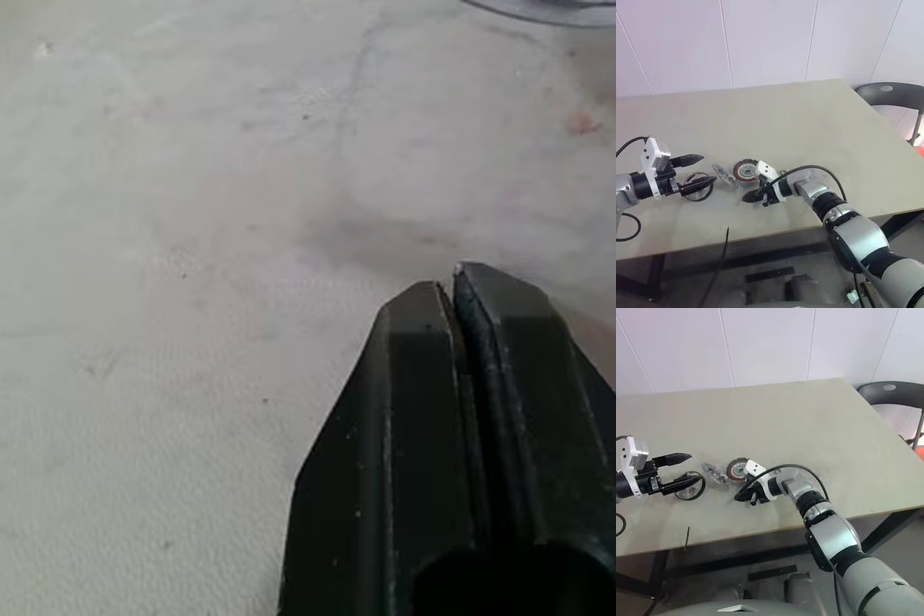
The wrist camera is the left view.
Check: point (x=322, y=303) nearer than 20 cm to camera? Yes.
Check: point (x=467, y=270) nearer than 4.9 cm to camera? No.
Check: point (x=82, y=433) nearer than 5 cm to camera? No.
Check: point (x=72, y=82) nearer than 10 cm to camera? No.
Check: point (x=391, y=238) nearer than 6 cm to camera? No.
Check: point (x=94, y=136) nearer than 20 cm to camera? Yes.
